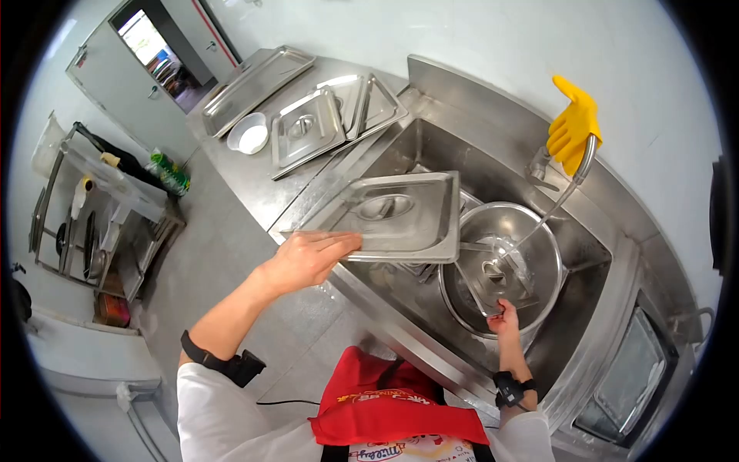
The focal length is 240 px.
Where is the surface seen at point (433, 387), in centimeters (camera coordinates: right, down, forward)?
(15.7, 41.0, 44.7)

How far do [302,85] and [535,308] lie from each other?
4.163 ft

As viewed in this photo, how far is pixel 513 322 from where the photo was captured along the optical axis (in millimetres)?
434

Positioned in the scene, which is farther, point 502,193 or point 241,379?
point 502,193

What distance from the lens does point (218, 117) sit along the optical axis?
101.7cm

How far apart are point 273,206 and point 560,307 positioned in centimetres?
105.2

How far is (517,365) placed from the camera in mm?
335

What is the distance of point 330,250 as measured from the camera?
27.6 centimetres

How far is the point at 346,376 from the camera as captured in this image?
53.5 centimetres

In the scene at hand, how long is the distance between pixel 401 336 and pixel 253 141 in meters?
0.779

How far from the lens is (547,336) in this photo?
573mm

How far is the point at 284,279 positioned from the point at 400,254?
0.143 m

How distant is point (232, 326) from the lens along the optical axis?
24.5 cm

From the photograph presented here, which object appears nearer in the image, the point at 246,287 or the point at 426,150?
the point at 246,287

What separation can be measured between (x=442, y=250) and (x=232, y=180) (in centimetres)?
78.8

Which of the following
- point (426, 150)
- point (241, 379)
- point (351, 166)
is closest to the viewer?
point (241, 379)

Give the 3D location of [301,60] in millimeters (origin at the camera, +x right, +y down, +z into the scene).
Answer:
(-359, -848, 1037)

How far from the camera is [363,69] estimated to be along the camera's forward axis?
2.496 feet

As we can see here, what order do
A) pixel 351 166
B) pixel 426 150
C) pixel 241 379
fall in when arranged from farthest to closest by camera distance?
pixel 426 150 → pixel 351 166 → pixel 241 379

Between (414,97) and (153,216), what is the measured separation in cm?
212.1

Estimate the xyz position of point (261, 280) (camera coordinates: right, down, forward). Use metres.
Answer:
(-0.137, 0.081, 0.276)

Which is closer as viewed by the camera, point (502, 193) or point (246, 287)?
point (246, 287)

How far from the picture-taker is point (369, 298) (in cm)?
53.9
